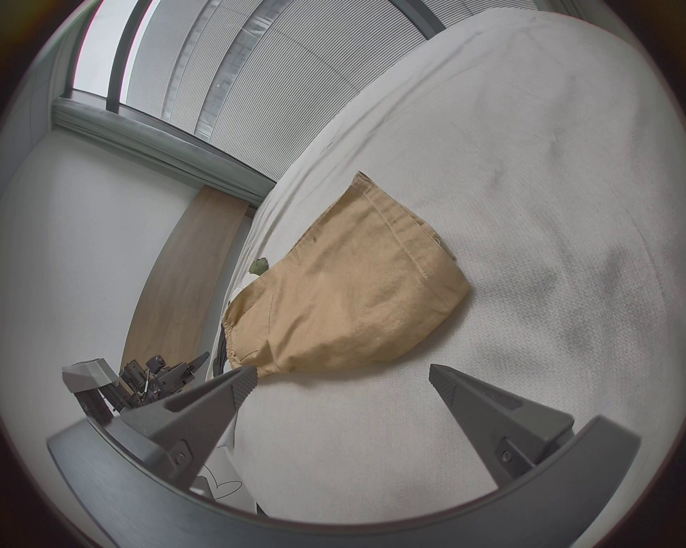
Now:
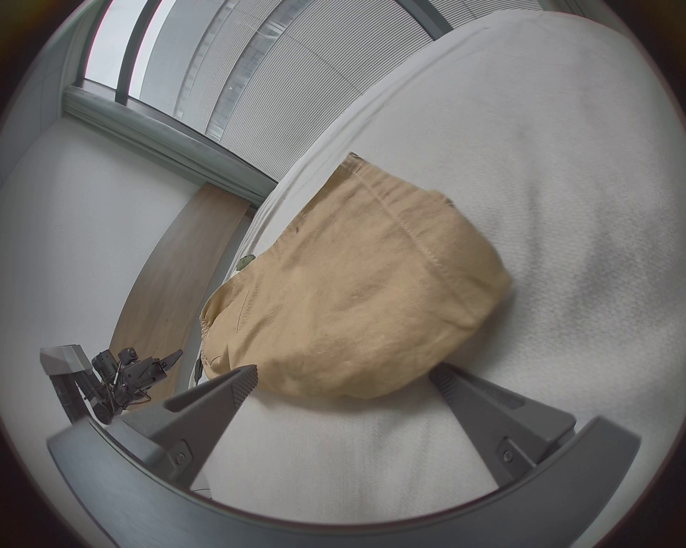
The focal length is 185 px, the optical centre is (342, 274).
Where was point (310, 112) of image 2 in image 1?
[305, 113]
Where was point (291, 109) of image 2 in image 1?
[286, 111]
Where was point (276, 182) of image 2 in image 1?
[273, 182]
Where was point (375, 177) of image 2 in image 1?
[384, 203]
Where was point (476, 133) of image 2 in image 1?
[461, 174]
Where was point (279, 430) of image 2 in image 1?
[320, 400]
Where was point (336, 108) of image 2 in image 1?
[330, 109]
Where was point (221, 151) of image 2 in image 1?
[218, 154]
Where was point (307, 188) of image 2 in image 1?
[315, 197]
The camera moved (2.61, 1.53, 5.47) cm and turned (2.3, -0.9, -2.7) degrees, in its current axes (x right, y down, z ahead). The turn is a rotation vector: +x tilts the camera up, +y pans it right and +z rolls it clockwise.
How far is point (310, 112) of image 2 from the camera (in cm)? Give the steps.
Same point in image 1: (305, 113)
Lens distortion: too large to triangulate
Estimated depth ≈ 83.7 cm
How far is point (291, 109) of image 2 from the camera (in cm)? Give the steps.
Same point in image 1: (286, 111)
Lens distortion: too large to triangulate
Estimated depth ≈ 82.6 cm
